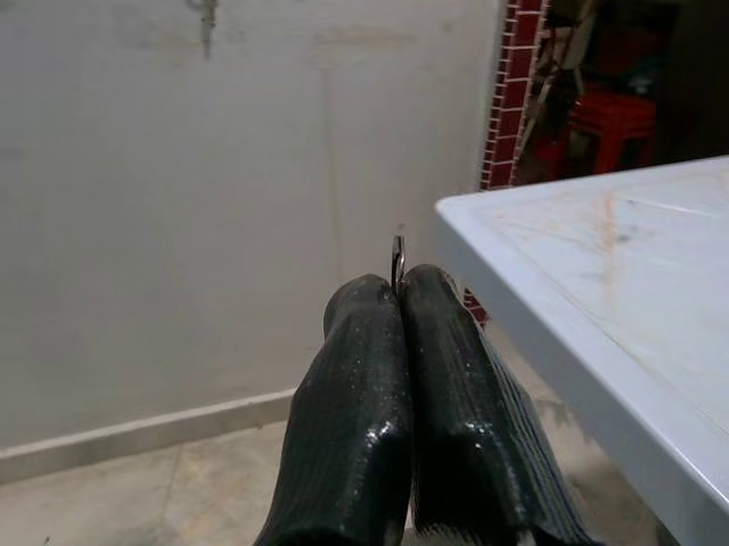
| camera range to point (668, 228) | 0.397m |
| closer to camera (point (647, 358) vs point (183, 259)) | point (647, 358) |
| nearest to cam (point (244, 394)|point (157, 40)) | point (157, 40) |
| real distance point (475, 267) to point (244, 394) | 0.784m |
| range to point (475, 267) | 0.368m |
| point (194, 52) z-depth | 0.660m |
